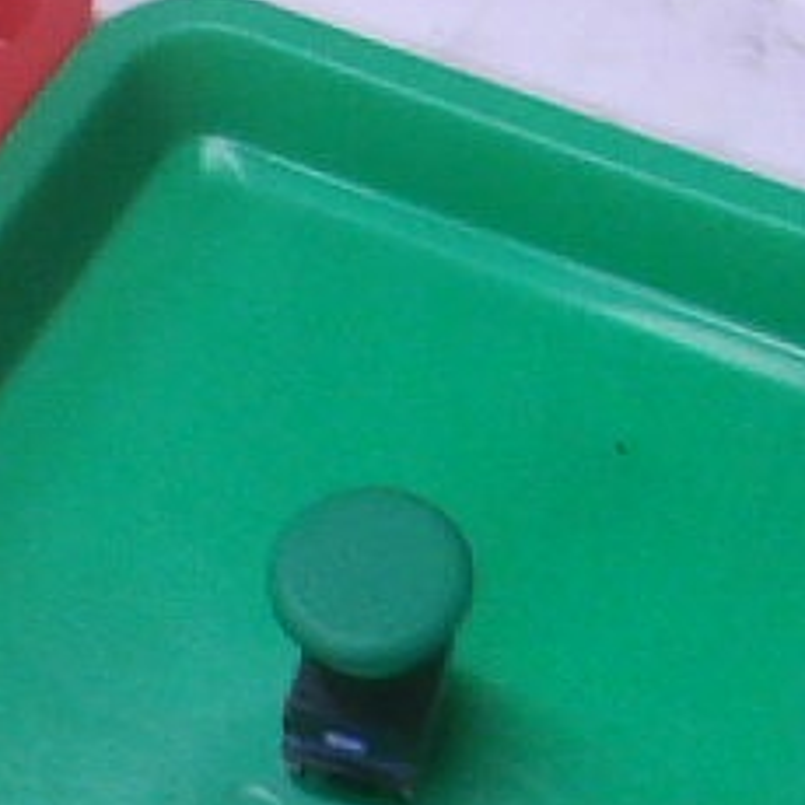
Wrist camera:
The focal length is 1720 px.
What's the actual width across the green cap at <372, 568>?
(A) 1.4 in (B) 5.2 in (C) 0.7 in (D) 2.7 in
A

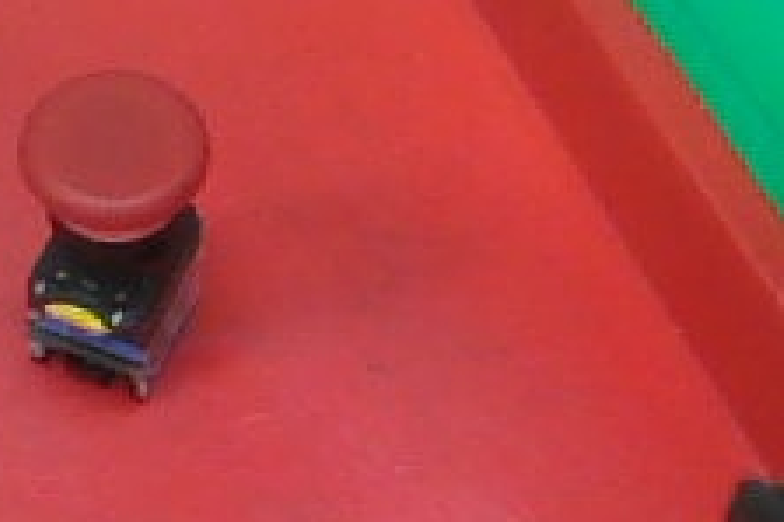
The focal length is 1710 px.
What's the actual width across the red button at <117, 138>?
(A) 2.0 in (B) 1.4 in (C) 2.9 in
B

